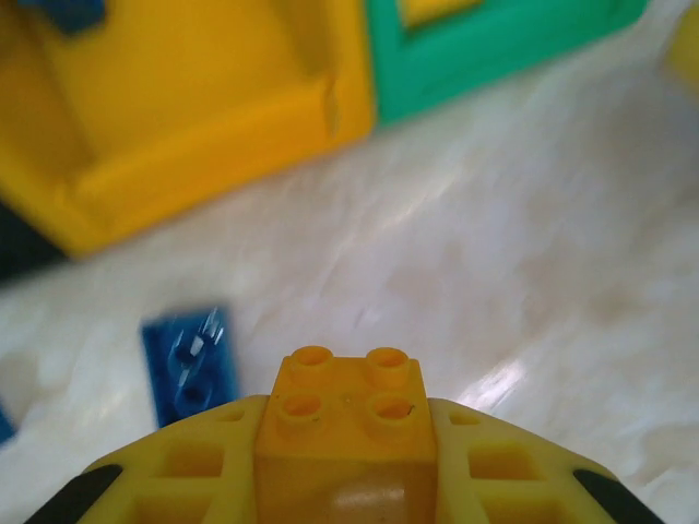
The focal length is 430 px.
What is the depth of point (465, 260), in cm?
20.1
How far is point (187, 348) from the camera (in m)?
0.169
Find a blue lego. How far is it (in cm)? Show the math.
Pixel: (188, 346)
Endpoints: (150, 374), (231, 359)
Size in pixels = sqrt((231 - 150)^2 + (374 - 359)^2) = 82 px
Physical size ≈ 3.2 cm
Depth = focal length * physical size / size in pixels = 430 * 3.2 / 82 = 16.8 cm
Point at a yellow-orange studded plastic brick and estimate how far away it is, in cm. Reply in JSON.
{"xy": [347, 444], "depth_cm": 6.6}
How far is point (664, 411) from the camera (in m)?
0.213
